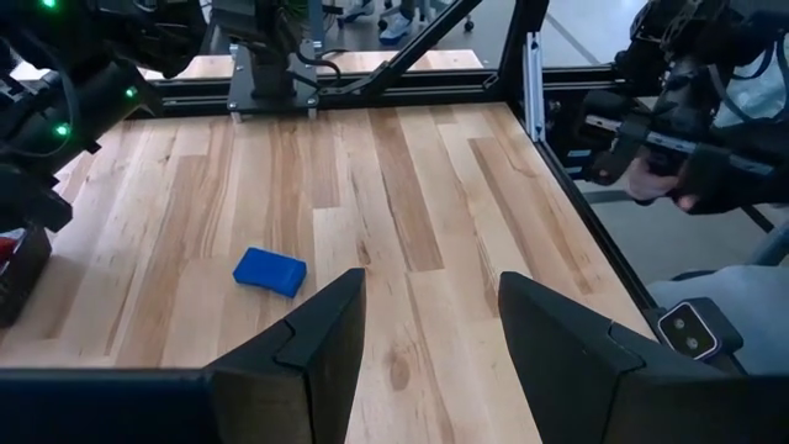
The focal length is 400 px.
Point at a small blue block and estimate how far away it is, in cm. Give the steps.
Position in the image: (269, 270)
Edge pixels: (238, 262), (302, 281)
Size in the image = sqrt((302 - 238)^2 + (281 - 262)^2) = 67 px
Real size: about 6.5 cm
Distance = focal length * real size / size in the image = 400 * 6.5 / 67 = 38.8 cm
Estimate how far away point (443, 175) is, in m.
0.516
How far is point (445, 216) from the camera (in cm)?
46.8
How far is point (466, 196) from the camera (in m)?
0.492
